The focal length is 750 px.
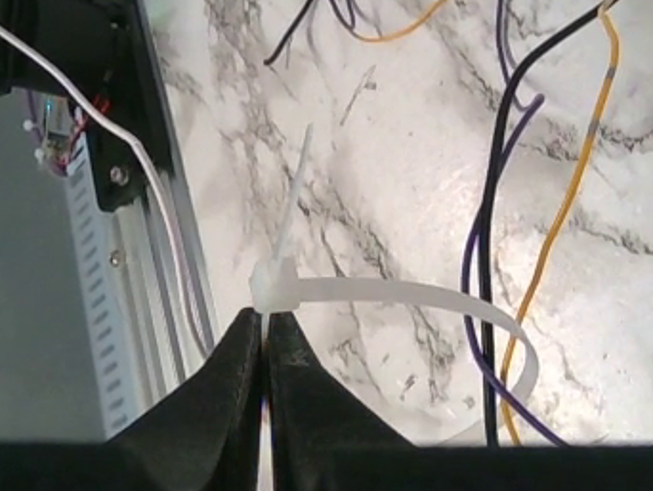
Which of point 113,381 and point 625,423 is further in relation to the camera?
point 113,381

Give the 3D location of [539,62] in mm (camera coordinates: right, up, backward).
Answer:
(74, 64, -264)

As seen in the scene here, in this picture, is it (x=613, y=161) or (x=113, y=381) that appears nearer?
(x=613, y=161)

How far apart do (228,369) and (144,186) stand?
34.6 centimetres

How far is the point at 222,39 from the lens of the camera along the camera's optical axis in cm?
39.3

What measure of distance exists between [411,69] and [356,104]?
0.031 metres

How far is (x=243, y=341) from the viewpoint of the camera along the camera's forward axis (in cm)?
12.2

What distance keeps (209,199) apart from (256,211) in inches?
1.59

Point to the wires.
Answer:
(491, 188)

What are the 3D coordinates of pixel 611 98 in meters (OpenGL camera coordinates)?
(0.091, 0.047, -0.245)

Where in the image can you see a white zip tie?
(400, 295)

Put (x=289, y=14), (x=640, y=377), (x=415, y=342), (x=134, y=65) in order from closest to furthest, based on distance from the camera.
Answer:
(x=640, y=377), (x=415, y=342), (x=289, y=14), (x=134, y=65)

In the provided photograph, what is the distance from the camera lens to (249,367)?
10.8 centimetres

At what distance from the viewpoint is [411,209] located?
0.297 metres

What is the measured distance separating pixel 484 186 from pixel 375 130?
60mm

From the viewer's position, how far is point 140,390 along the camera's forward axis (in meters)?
0.418

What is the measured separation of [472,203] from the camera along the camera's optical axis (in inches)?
10.94

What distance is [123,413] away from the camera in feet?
1.412

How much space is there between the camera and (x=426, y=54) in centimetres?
29.8
